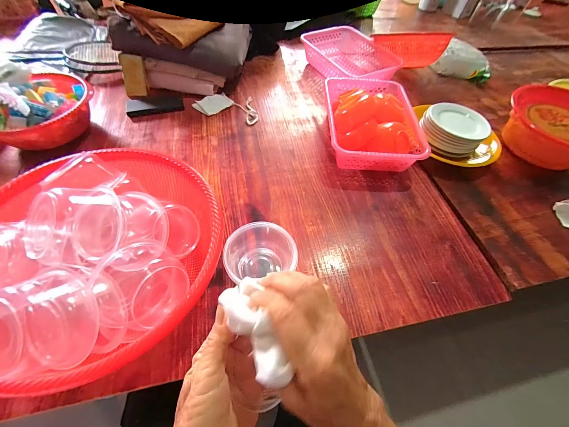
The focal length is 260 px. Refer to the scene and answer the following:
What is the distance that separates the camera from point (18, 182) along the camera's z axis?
396 mm

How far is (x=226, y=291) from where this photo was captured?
0.726 feet

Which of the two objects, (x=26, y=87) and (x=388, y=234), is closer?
(x=388, y=234)

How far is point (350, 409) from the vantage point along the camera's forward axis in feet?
0.607

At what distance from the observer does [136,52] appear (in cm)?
70.9

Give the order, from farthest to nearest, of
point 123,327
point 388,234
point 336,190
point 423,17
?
point 423,17 → point 336,190 → point 388,234 → point 123,327

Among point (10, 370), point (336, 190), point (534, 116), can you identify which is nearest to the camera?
point (10, 370)

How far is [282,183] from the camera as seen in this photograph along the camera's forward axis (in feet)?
1.921

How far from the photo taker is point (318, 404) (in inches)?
7.20

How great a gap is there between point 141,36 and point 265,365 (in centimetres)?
83.7

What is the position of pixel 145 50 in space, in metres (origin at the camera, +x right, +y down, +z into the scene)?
(-0.374, -0.439, 0.700)

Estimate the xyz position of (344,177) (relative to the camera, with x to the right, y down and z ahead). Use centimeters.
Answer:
(13.9, -8.3, 60.6)

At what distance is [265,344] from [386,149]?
509mm

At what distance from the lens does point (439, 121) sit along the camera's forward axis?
0.644 metres

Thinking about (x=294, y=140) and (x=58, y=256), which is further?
(x=294, y=140)

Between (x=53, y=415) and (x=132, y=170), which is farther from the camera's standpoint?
(x=53, y=415)

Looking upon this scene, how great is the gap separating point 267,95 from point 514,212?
2.264ft

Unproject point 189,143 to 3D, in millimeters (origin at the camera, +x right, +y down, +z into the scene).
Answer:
(-238, -175, 648)

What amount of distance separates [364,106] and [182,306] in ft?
1.767

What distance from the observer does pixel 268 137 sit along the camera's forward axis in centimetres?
67.5

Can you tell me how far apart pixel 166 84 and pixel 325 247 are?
64.4 cm

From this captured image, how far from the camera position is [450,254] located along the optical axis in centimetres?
50.6

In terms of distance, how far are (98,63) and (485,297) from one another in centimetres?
118.9
